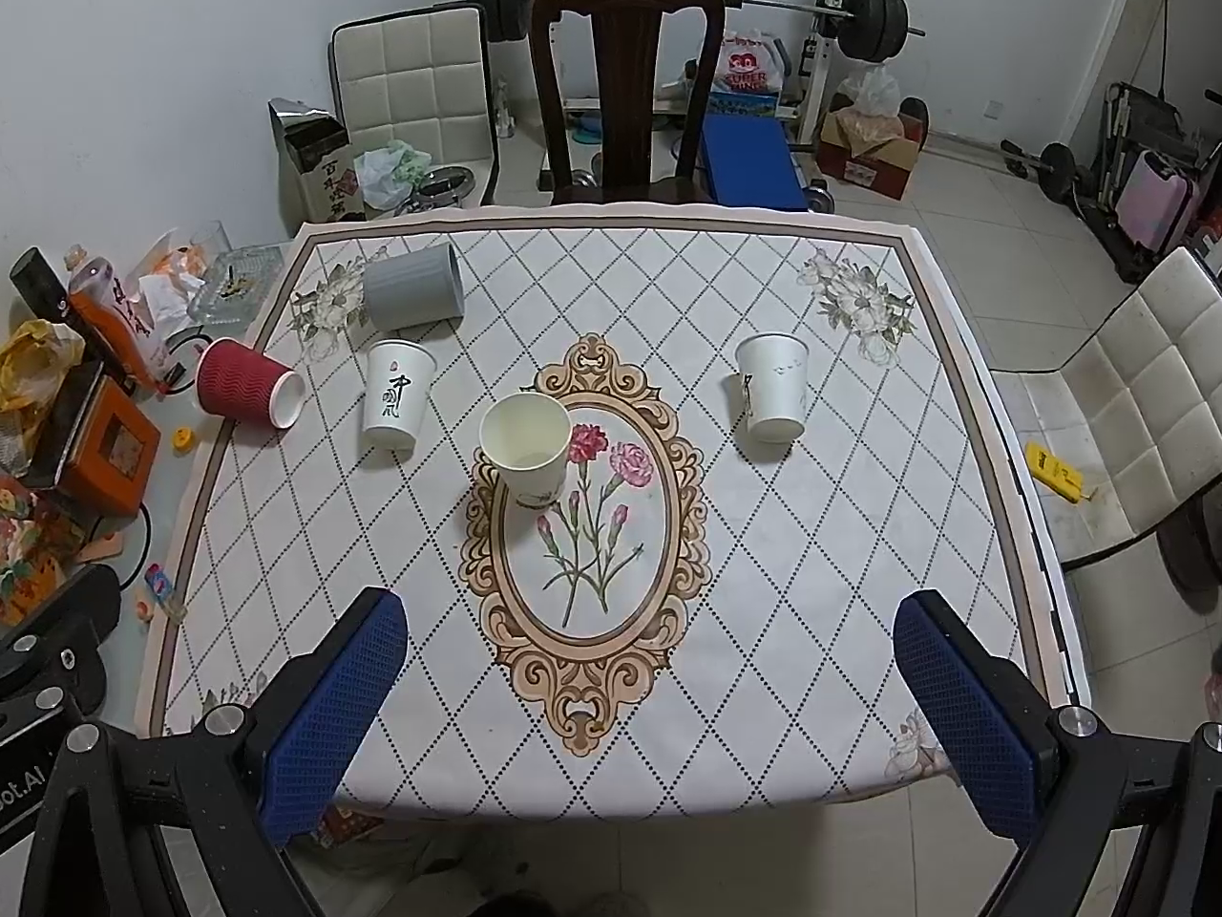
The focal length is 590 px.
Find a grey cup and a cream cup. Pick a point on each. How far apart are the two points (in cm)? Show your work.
Grey cup: pixel (412, 288), depth ≈ 58.1 cm
Cream cup: pixel (527, 448), depth ≈ 46.0 cm
Offset in the image plane ≈ 22.5 cm
Depth offset = 58.1 - 46.0 = 12.1 cm
Total distance = sqrt(offset in the image plane^2 + depth offset^2) = sqrt(22.5^2 + 12.1^2) = 25.5 cm
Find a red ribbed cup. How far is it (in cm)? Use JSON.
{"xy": [248, 384], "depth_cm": 50.2}
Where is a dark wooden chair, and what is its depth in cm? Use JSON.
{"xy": [625, 93], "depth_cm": 117.1}
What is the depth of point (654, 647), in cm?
45.5
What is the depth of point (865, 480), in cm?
54.8
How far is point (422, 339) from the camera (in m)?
0.62
